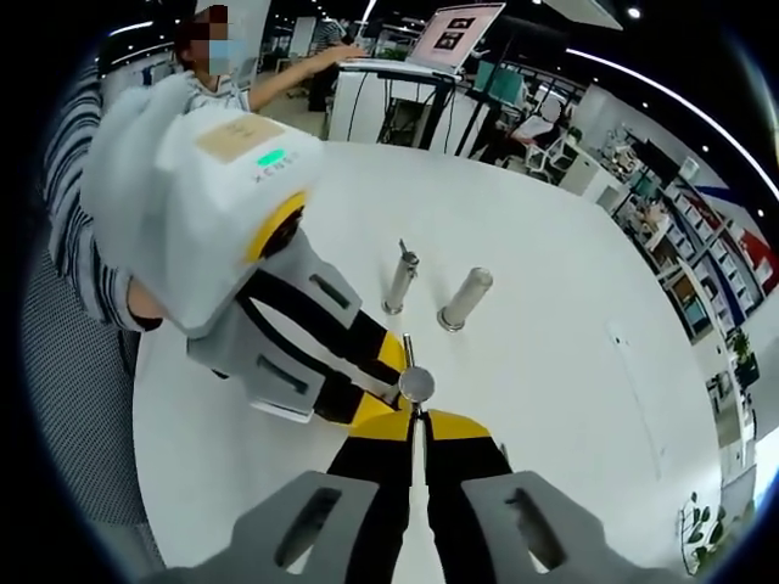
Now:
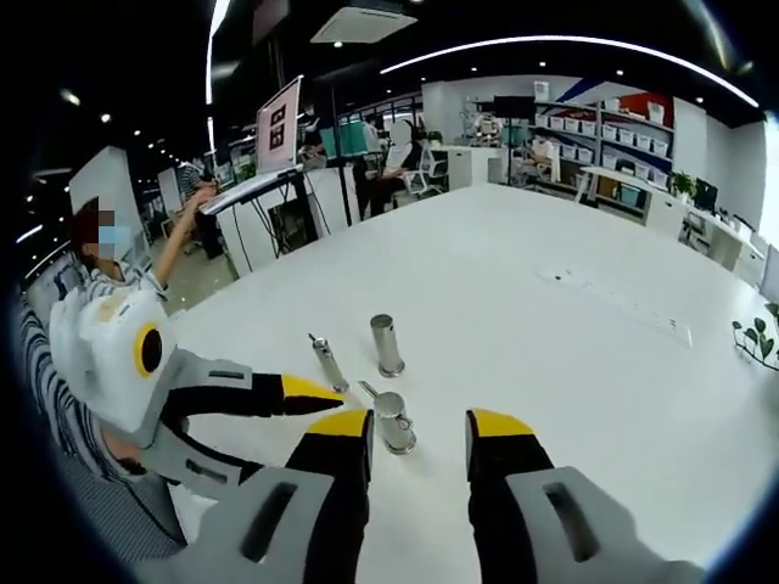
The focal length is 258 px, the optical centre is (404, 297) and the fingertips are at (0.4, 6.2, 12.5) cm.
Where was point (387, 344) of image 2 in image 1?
[468, 300]
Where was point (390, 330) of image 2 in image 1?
[483, 290]
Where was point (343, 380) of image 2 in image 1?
[401, 303]
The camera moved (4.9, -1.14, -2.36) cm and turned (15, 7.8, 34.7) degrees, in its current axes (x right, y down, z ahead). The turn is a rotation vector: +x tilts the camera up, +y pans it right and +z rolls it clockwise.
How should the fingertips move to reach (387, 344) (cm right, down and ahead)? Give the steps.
Same point in image 1: (468, 300)
Lens distortion: small
With the camera's turn undone = (468, 300) rotated by (-15, -7.8, -34.7) degrees = (445, 337)
Disparity in x = 445 - 387 = 58 px
Pixels from centre = 445 - 404 = 41 px
Depth = (focal length * move right - pixels from centre * move ahead) / disparity = (258 * 4.9 - 41 * (-2.36)) / 58 = (1264.2 - (-96.76)) / 58 = 1360.96 / 58 = 23.5 cm
Right of the camera = (x - centre x) * depth / focal length = (387 - 404) * 23.5 / 258 = -1.5 cm
Down from the camera = (y - centre y) * depth / focal length = (344 - 297) * 23.5 / 258 = 4.3 cm
Offset = (right, down, depth) - fingertips = (-1.5, 4.3, 23.5) - (0.4, 6.2, 12.5) = (-1.9, -1.9, 11.0) cm
Between the fingers? no
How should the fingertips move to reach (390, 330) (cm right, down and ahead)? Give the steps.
Same point in image 1: (483, 290)
Lens distortion: small
With the camera's turn undone = (483, 290) rotated by (-15, -7.8, -34.7) degrees = (450, 321)
Disparity in x = 450 - 390 = 60 px
Pixels from centre = 450 - 404 = 46 px
Depth = (focal length * move right - pixels from centre * move ahead) / disparity = (258 * 4.9 - 46 * (-2.36)) / 60 = (1264.2 - (-108.56)) / 60 = 1372.76 / 60 = 22.9 cm
Right of the camera = (x - centre x) * depth / focal length = (390 - 404) * 22.9 / 258 = -1.2 cm
Down from the camera = (y - centre y) * depth / focal length = (330 - 297) * 22.9 / 258 = 2.9 cm
Offset = (right, down, depth) - fingertips = (-1.2, 2.9, 22.9) - (0.4, 6.2, 12.5) = (-1.6, -3.3, 10.4) cm
Between the fingers? no
